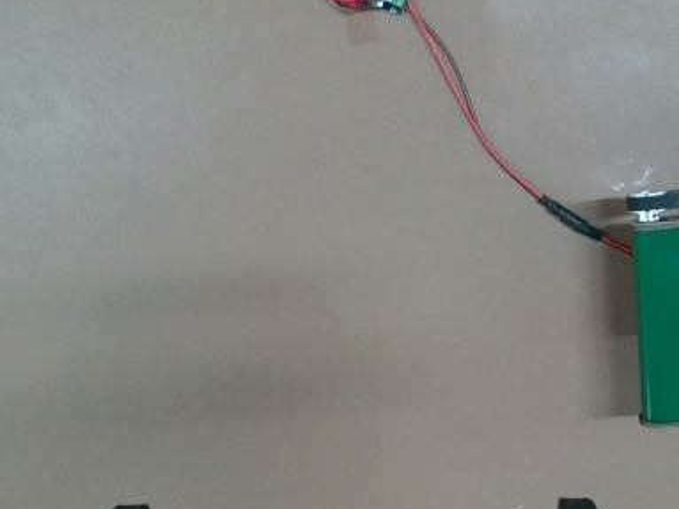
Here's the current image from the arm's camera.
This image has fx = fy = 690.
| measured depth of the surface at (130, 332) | 62.7 cm |
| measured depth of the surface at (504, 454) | 59.5 cm |
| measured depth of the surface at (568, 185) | 54.8 cm |
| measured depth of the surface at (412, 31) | 54.7 cm |
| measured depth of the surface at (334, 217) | 58.2 cm |
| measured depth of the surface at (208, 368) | 62.1 cm |
